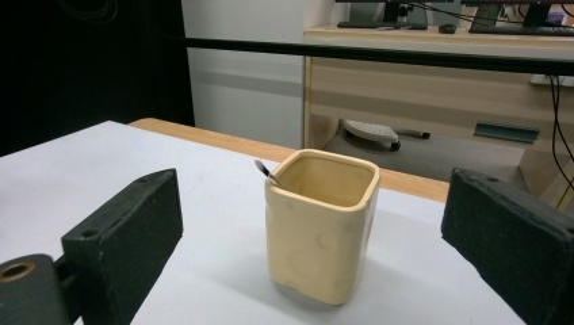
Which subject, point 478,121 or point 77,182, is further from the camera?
point 478,121

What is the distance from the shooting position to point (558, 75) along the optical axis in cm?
81.1

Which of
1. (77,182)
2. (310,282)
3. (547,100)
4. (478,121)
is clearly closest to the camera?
(310,282)

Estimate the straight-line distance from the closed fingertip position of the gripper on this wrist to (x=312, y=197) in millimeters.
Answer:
192

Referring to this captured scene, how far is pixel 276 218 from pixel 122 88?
158.5 cm

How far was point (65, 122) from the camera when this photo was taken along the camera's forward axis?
1.327 m

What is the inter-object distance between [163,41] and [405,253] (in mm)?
1544

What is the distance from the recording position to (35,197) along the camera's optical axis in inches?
15.80

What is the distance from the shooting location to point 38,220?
14.12 inches

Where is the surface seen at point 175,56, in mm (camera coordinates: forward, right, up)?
(1516, -574, 548)

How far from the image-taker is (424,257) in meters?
0.304

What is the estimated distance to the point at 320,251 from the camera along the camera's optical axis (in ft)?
0.726

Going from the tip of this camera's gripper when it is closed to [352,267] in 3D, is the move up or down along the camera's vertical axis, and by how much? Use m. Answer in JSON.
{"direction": "down", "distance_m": 0.077}

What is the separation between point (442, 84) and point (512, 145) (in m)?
0.387

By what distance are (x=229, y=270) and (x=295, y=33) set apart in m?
1.340

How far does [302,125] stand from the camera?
5.360ft

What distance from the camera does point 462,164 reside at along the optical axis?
5.718 feet

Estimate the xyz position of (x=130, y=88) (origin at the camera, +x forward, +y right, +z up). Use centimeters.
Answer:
(154.2, -82.0, 38.7)

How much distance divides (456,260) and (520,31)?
132.6 centimetres

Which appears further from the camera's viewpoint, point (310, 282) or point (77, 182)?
point (77, 182)

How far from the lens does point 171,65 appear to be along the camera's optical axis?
60.82 inches

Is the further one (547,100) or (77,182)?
(547,100)

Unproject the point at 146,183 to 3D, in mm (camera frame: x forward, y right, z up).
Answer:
(80, -38, -6)

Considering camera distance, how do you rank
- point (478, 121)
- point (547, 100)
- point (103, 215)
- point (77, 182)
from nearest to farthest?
point (103, 215) → point (77, 182) → point (547, 100) → point (478, 121)

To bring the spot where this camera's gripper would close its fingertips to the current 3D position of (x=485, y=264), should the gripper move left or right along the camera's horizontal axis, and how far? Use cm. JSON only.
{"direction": "right", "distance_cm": 3.9}

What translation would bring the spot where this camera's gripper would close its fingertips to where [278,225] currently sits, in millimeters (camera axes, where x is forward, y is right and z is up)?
(118, -15, -43)

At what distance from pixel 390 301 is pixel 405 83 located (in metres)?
1.227
